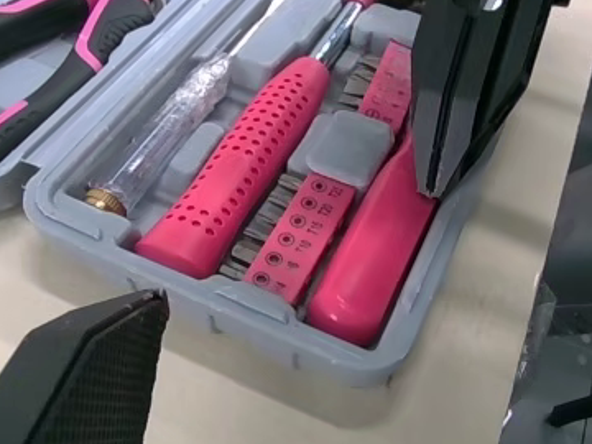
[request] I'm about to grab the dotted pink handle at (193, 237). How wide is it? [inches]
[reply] 0.8 inches
